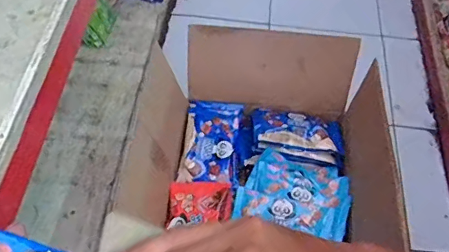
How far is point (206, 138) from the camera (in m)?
0.76
